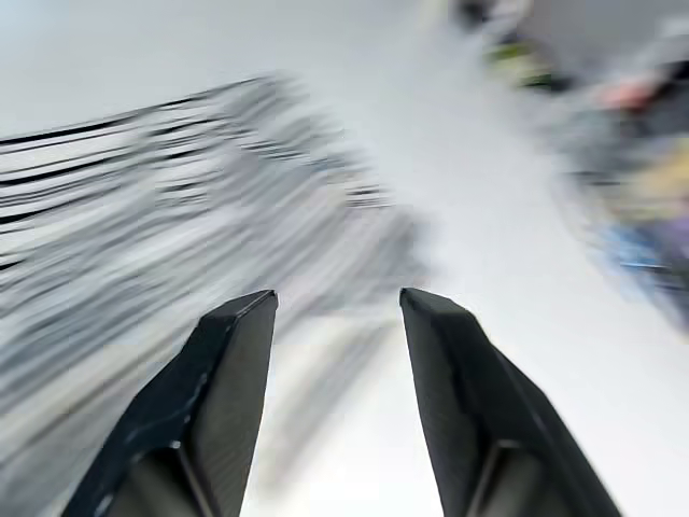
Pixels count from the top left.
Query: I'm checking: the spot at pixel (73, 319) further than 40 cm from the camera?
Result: nope
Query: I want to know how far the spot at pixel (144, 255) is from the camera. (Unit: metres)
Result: Its depth is about 0.186 m.
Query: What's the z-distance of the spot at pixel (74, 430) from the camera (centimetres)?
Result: 13.7 cm from the camera.
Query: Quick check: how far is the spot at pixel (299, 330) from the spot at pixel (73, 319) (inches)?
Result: Around 4.5 in, point to point.
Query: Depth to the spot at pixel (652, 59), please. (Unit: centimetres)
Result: I'd estimate 46.9 cm.
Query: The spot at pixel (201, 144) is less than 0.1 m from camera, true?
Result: nope
